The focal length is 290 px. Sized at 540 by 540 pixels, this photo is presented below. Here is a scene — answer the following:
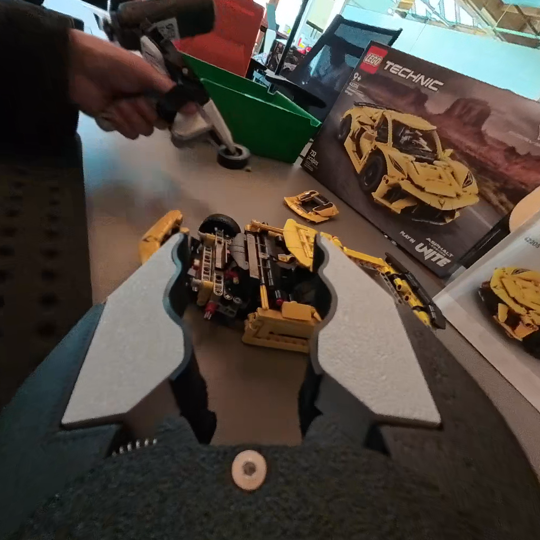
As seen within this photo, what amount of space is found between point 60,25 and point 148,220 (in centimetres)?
19.2

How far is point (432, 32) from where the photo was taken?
4.069m

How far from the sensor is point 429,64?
50.2 cm

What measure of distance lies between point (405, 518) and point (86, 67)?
0.401m

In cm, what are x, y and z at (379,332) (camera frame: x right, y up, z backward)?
(3.0, -1.7, -8.3)

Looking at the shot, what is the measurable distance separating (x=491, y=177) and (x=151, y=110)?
0.485 metres

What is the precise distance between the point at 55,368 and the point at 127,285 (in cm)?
3.4

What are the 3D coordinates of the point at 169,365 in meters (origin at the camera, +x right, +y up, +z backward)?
(-0.025, -0.023, -0.071)

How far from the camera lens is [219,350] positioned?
220 mm

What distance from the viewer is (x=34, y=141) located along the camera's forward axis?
0.926 feet

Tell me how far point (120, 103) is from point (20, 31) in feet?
0.313

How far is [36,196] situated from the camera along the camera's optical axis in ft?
0.759

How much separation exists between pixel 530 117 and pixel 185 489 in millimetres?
582

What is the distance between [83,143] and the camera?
36.5 centimetres

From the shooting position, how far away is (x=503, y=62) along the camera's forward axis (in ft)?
11.424

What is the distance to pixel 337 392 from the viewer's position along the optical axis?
68 millimetres

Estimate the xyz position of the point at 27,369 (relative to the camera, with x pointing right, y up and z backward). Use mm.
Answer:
(-120, -49, -139)

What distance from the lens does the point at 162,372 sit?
6.9 cm
